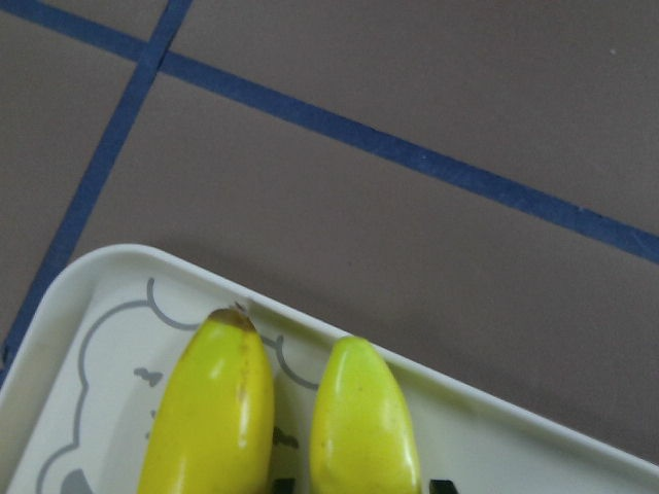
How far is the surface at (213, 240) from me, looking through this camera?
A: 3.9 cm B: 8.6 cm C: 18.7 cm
C
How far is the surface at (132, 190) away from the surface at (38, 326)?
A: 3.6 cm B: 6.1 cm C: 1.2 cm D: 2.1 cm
B
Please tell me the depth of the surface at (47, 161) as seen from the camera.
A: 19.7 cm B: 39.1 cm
A
